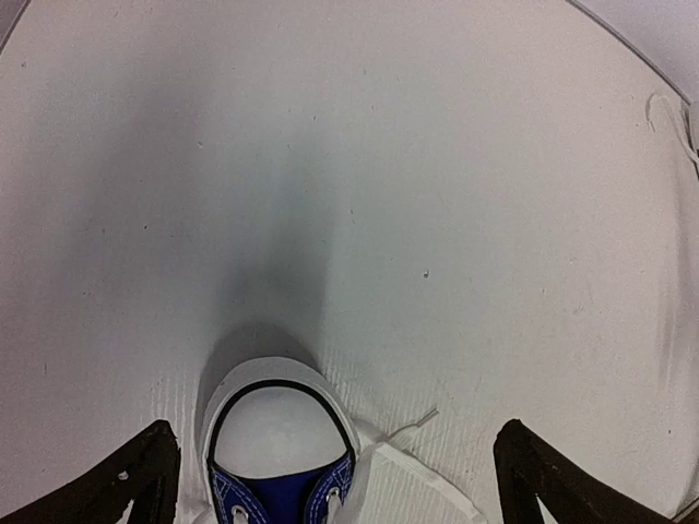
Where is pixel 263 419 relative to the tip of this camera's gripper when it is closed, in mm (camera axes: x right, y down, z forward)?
(-36, 26, 68)

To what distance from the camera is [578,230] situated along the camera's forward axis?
28.1 centimetres

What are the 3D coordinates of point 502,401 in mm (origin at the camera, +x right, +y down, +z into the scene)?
(121, 109, 244)

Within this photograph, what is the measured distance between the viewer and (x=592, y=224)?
0.288 metres

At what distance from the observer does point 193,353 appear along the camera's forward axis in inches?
7.68

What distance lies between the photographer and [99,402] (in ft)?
0.578

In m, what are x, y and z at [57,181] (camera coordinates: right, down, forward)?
(-0.174, -0.045, 0.181)

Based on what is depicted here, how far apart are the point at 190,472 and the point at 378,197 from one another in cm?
20.8

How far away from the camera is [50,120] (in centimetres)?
18.1

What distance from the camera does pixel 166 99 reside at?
20.3 centimetres

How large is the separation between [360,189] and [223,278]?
10.0cm

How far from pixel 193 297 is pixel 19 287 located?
118 mm

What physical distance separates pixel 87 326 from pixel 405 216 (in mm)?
208

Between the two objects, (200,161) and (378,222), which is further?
(378,222)

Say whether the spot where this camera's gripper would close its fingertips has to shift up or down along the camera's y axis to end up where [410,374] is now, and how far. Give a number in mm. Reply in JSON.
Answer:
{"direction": "down", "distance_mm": 25}

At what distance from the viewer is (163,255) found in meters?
0.196

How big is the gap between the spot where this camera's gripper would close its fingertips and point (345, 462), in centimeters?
10.1

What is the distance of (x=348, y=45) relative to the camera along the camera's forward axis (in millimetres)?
240

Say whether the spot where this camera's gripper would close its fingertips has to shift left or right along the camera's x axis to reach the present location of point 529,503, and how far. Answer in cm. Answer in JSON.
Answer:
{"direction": "right", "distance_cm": 5.1}

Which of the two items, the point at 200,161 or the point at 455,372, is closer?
the point at 200,161

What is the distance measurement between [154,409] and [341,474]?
0.367 feet

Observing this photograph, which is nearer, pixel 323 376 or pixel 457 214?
pixel 323 376

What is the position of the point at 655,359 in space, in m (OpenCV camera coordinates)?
(0.364, 0.120, 0.309)

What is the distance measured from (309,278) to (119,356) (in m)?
0.122

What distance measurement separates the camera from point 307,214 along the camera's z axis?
220mm
